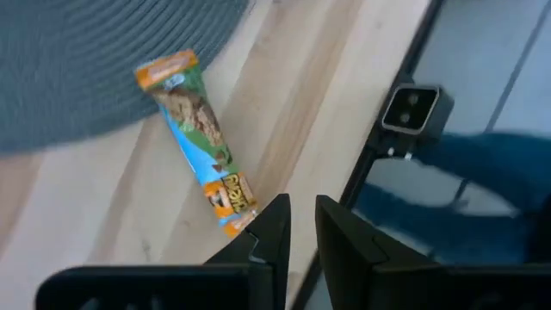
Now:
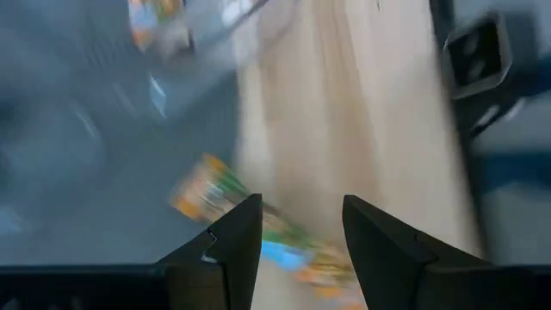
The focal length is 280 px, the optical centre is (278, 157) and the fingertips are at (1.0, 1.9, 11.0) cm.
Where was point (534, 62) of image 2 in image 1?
[438, 132]
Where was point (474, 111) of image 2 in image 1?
[385, 143]
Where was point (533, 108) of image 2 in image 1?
[413, 163]
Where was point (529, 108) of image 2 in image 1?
[411, 161]
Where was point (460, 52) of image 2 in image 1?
[404, 99]
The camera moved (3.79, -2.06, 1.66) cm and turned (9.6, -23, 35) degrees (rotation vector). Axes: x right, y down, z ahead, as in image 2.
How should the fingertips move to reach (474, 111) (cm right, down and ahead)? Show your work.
In image 1: (385, 143)
Lens distortion: small, but the shift is too small to rely on once the turn is undone
Estimated depth: about 20.1 cm
Right of the camera: about 14.3 cm
Down from the camera: about -3.4 cm
From the fingertips = (right, down, depth) - fingertips = (14.3, -3.4, 20.1) - (1.0, 1.9, 11.0) = (13.3, -5.3, 9.1) cm
Would closing now pinch that exact spot? no
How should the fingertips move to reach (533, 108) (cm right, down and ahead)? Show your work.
In image 1: (413, 163)
Lens distortion: small, but the shift is too small to rely on once the turn is undone
Estimated depth: about 18.1 cm
Right of the camera: about 16.8 cm
Down from the camera: about -3.3 cm
From the fingertips = (right, down, depth) - fingertips = (16.8, -3.3, 18.1) - (1.0, 1.9, 11.0) = (15.8, -5.2, 7.1) cm
Would closing now pinch that exact spot? no
